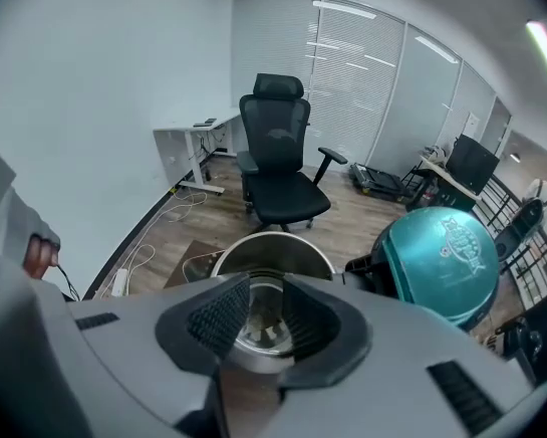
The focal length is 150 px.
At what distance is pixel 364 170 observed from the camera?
208.6 centimetres

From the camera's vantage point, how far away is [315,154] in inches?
87.37

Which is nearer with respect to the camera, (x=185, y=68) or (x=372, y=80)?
(x=185, y=68)

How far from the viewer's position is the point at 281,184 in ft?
3.612

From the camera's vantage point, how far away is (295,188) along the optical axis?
1087 mm

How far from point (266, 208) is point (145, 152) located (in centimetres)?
123.6

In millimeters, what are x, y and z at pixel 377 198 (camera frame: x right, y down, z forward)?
(1512, -265, 1953)

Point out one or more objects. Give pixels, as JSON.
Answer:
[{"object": "tea bag", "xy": [260, 330]}]

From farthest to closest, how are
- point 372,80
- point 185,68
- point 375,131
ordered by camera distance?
point 375,131, point 372,80, point 185,68

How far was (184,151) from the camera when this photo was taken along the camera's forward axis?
59.97 inches

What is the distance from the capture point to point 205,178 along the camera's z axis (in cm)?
180.2

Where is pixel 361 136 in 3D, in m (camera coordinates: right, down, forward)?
(1.321, -1.183, 1.866)

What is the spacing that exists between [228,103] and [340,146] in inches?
73.03

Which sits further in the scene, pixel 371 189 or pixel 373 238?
pixel 371 189

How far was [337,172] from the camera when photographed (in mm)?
2304

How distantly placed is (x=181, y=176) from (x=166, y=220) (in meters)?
0.620

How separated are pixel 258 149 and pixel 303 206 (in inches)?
20.28

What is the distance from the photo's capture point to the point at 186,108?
4.156 ft
